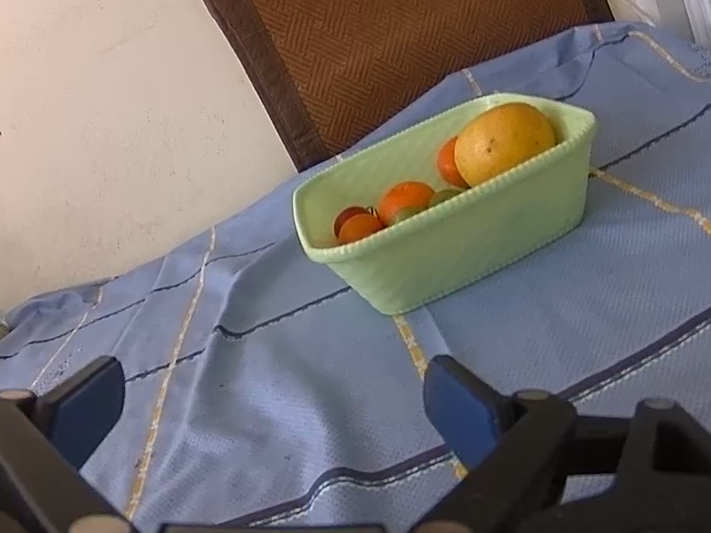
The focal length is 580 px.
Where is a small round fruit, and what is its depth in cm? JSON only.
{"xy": [412, 193], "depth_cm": 35.7}
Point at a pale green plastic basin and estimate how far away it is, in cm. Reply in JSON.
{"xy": [486, 228], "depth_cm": 27.2}
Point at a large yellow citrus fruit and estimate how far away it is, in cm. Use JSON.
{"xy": [511, 133], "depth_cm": 30.2}
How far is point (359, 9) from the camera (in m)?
0.531
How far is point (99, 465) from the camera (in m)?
0.299
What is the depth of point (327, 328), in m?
0.326
